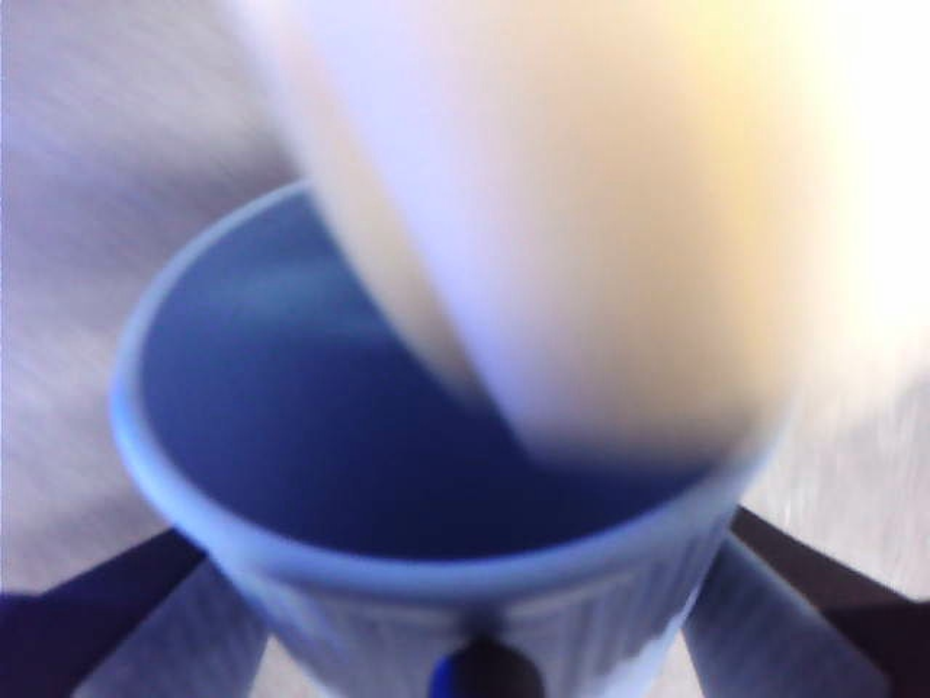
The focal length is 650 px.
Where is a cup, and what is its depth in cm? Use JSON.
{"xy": [379, 515], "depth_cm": 12.6}
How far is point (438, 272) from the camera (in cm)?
12.1
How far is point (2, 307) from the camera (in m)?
0.12
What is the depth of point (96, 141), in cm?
11.9
